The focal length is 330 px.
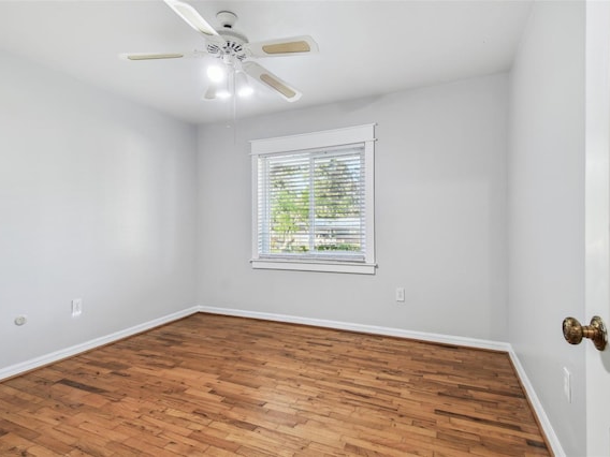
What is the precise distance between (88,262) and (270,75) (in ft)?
7.77

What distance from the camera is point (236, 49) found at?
6.74ft

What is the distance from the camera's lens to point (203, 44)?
95.7 inches

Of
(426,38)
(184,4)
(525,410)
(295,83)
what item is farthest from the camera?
(295,83)

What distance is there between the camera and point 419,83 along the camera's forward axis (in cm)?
310

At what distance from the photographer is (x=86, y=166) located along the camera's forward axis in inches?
120

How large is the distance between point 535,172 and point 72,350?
3.80m

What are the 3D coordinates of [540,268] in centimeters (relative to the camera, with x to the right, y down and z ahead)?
(130, 22, 186)

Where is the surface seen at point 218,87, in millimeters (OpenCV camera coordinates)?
(-637, -1040, 2455)

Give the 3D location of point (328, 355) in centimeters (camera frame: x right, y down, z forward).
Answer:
(20, 110, 288)

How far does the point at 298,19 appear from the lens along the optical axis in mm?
2119

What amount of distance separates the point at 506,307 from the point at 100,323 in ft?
12.3

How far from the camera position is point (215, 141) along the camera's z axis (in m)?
4.26

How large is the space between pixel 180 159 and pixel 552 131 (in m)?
3.74

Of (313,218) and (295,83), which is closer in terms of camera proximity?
(295,83)

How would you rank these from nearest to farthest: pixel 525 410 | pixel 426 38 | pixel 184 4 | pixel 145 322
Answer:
pixel 184 4
pixel 525 410
pixel 426 38
pixel 145 322

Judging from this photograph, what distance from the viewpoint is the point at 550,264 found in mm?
1668

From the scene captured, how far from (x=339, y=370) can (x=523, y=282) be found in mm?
1456

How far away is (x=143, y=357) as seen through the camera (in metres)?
2.88

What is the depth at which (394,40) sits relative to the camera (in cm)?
238

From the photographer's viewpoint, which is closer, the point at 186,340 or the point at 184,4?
the point at 184,4

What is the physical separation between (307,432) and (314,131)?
114 inches

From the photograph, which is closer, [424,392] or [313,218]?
[424,392]
